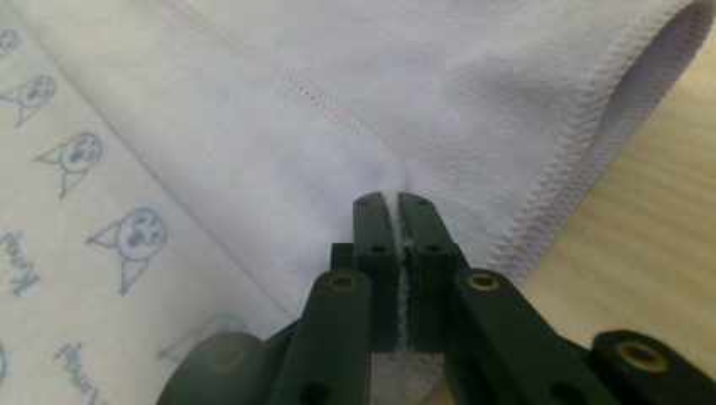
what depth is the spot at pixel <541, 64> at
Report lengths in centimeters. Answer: 10.2 cm
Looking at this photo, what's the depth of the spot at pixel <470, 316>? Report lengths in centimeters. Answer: 6.3 cm
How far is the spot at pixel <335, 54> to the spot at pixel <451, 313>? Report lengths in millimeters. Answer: 128 mm
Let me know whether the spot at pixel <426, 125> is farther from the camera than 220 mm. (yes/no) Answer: No
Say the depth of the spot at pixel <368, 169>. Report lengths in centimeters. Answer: 12.5 cm
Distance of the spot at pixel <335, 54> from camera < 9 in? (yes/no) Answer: Yes
